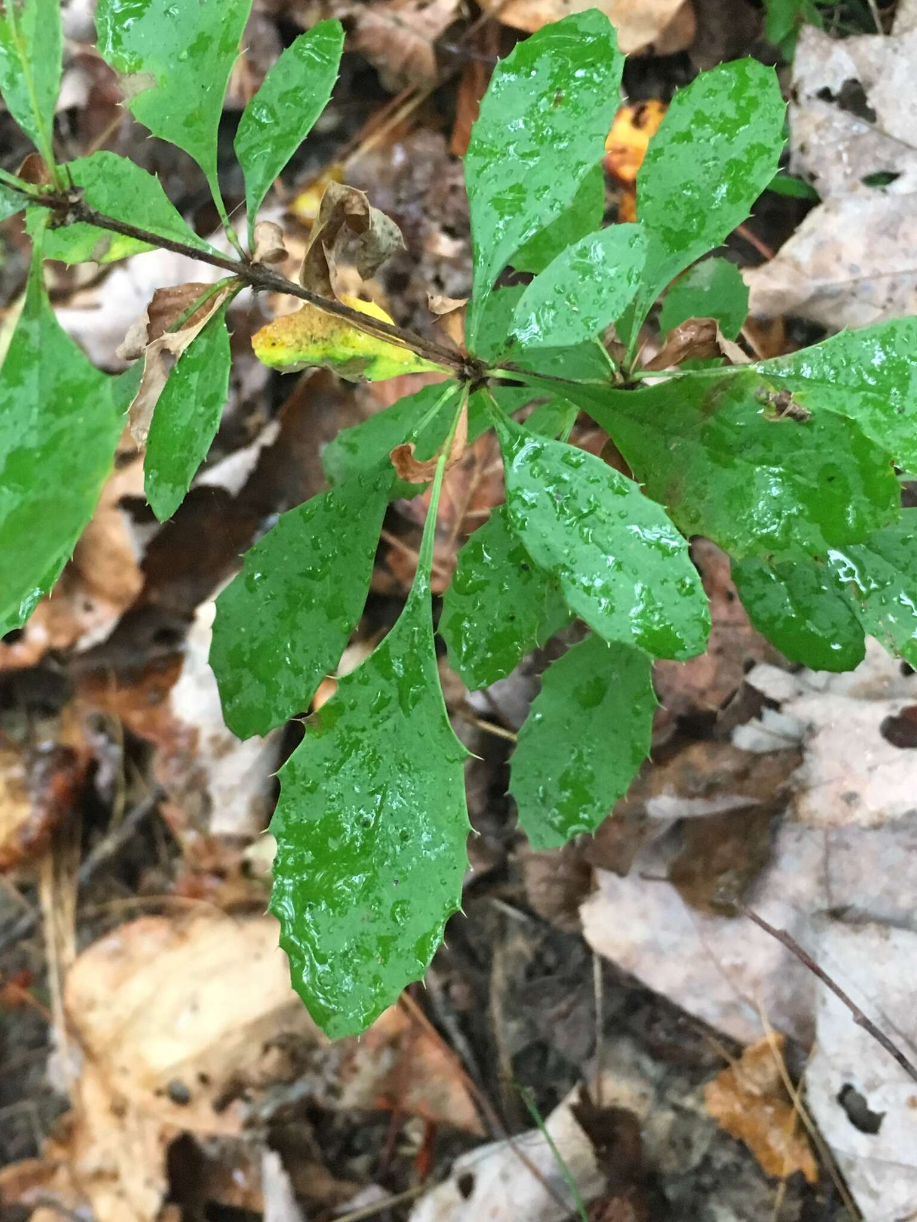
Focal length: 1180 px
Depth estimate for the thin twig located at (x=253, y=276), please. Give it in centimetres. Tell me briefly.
About 12.3 centimeters.
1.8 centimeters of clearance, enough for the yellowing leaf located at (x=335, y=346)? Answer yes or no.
Yes
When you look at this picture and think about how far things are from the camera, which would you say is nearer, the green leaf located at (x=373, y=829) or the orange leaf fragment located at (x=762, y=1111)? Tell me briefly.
The closer one is the green leaf.
